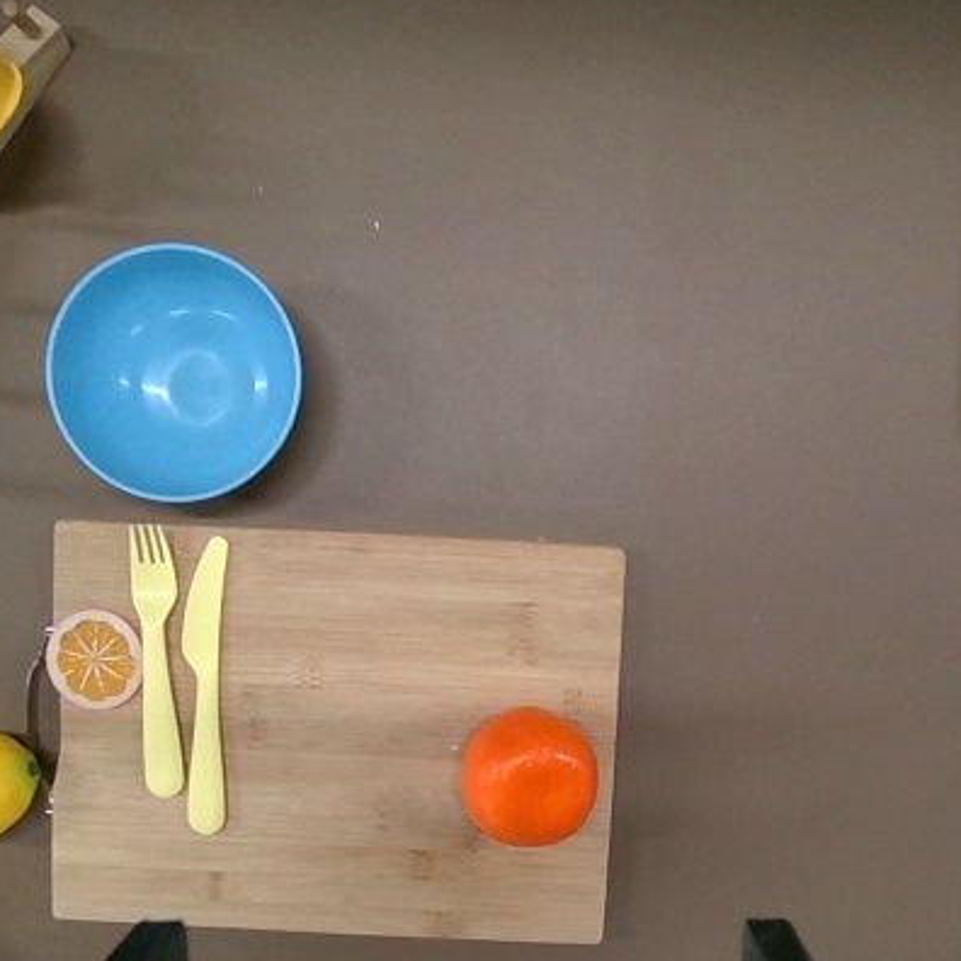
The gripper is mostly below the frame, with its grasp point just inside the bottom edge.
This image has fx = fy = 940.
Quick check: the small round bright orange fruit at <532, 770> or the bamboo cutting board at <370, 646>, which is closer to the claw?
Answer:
the small round bright orange fruit
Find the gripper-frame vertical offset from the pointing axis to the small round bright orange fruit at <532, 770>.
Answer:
down 6.1 cm
